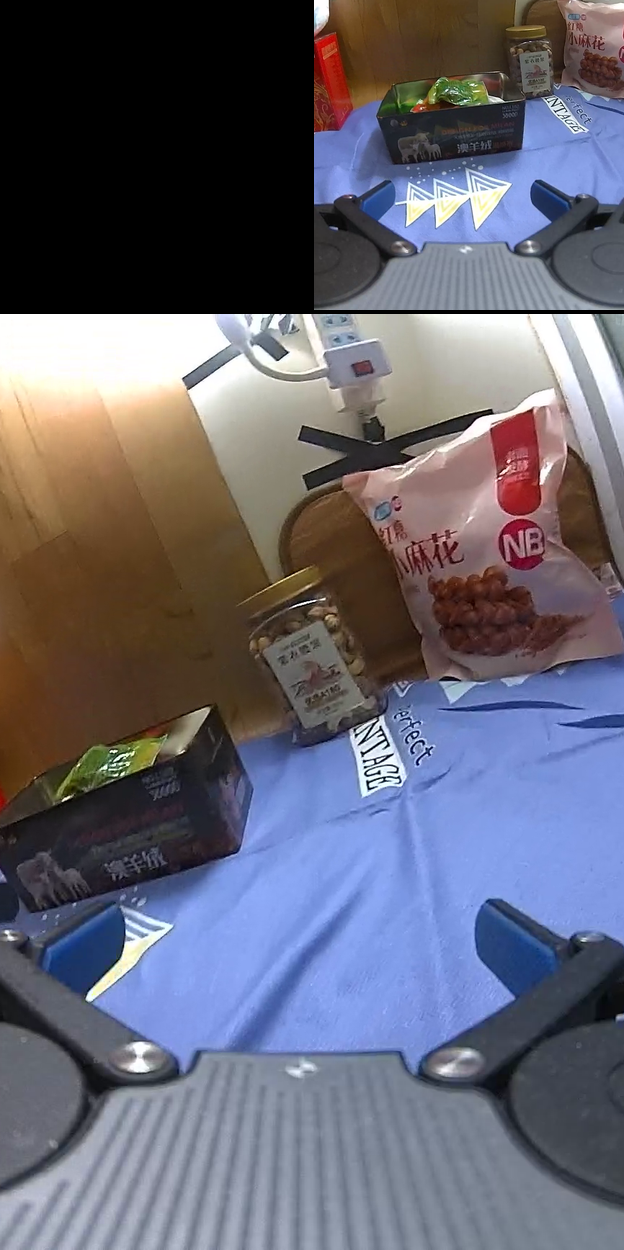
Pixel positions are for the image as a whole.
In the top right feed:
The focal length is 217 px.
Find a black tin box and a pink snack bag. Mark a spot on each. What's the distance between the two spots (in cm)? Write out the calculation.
Black tin box: pixel (454, 133), depth ≈ 29.4 cm
Pink snack bag: pixel (605, 49), depth ≈ 38.2 cm
Gap across the image ≈ 37.5 cm
Depth gap = 38.2 - 29.4 = 8.8 cm
Total distance = √(gap across the image² + depth gap²) = √(37.5² + 8.8²) = 38.5 cm
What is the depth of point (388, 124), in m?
0.28
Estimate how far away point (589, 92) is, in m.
0.46
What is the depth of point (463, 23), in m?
0.45
